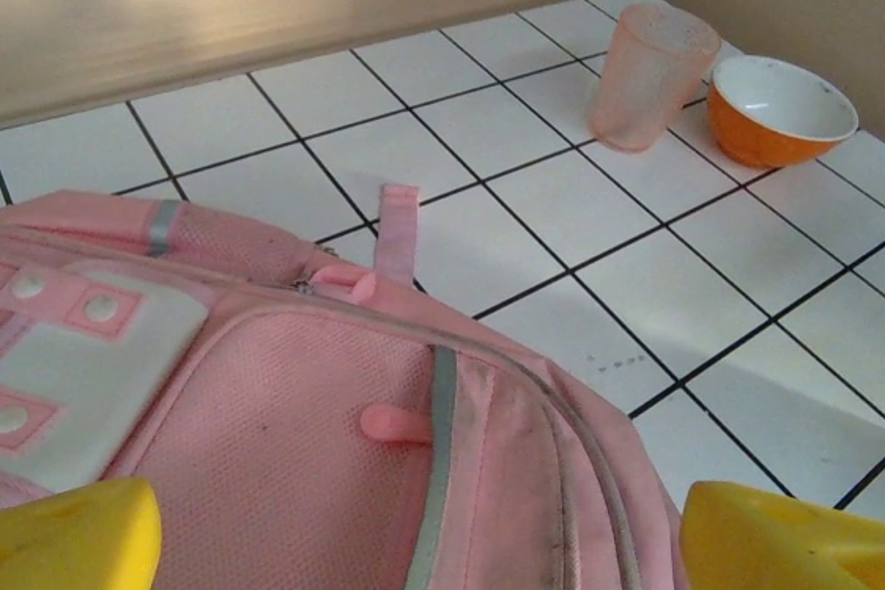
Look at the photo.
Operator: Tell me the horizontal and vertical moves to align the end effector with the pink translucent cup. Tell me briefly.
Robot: Adjust 17.6 cm right and 0.8 cm up.
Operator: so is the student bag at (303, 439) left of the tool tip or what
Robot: yes
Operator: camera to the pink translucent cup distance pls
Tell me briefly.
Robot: It's 45.8 cm away.
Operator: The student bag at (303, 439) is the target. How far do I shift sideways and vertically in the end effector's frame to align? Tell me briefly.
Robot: The gripper should go 3.9 cm left and 7.3 cm down.
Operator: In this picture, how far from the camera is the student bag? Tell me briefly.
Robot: Estimated at 21.8 cm.
